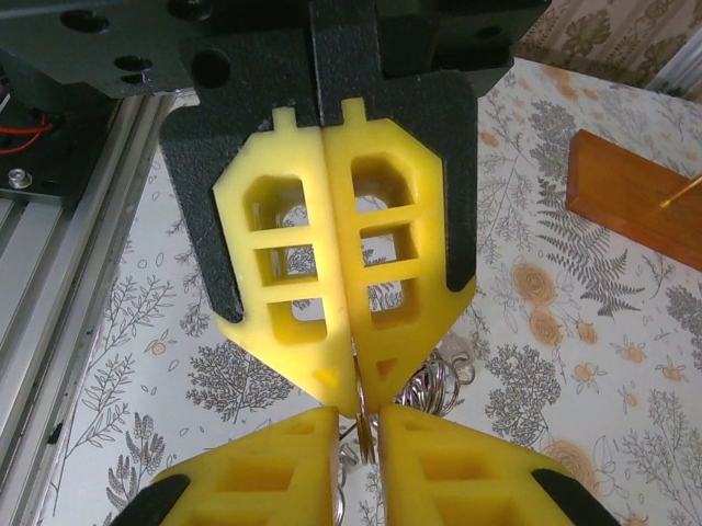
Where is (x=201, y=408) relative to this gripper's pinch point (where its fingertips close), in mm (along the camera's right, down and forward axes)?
(-91, 50, 158)

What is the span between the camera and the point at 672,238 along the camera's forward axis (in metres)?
0.419

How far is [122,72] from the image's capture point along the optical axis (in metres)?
0.084

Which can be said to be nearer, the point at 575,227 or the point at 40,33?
the point at 40,33

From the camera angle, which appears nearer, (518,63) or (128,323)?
(128,323)

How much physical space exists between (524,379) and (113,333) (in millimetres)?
282

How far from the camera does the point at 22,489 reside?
21.9 cm

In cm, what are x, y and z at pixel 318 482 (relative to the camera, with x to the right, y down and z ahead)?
(-0.5, 3.2, 6.1)

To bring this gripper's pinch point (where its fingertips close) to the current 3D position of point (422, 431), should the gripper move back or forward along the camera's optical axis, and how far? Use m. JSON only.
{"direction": "back", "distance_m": 0.017}

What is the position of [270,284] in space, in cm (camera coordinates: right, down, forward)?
(-1.6, 0.4, 8.3)

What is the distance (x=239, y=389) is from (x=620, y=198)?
0.407 m

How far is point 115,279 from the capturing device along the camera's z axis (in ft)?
0.917

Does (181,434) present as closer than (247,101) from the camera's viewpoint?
No

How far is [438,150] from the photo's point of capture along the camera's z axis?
7.6 cm

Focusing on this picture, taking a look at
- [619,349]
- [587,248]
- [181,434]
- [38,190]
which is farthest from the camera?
[587,248]

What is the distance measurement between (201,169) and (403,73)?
3.8 cm

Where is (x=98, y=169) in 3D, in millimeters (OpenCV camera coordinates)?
(-194, -71, 322)

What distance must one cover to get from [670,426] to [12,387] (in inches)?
17.50

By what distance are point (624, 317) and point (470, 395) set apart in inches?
7.00

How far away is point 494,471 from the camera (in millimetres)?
64

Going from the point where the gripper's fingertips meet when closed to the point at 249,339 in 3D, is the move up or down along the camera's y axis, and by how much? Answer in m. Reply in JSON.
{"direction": "up", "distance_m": 0.020}

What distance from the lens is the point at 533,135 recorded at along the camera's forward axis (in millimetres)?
483

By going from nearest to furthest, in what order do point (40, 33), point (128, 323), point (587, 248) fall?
point (40, 33), point (128, 323), point (587, 248)

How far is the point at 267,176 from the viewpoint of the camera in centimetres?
7.5

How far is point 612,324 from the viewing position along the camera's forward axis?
14.27 inches

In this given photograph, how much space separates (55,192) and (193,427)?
189 mm

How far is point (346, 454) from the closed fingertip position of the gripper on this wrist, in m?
0.180
